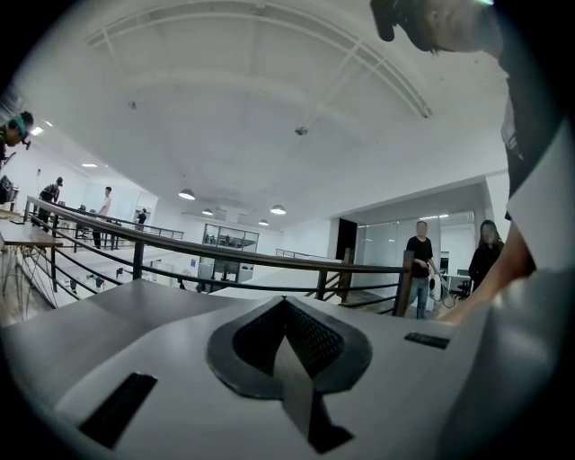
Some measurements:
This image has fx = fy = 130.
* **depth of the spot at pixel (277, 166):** 403 cm.
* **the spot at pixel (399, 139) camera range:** 182 cm.
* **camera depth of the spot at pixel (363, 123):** 203 cm.
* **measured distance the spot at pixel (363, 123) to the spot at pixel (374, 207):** 172 cm.
